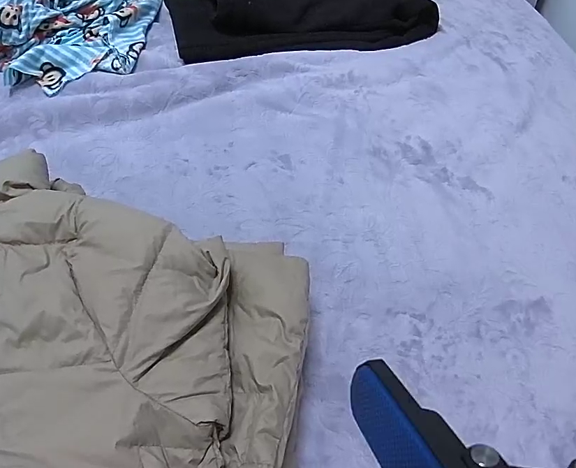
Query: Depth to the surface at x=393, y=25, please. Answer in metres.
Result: ~0.681 m.
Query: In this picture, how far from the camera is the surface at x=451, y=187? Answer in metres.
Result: ~0.519 m.
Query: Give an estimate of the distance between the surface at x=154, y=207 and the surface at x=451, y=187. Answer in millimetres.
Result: ~370 mm.
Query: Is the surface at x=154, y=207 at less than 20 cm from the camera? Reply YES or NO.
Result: NO.
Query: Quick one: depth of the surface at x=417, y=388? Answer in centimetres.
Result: ~39.2 cm.
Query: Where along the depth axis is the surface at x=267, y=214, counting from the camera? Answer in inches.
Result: ~19.1 in.
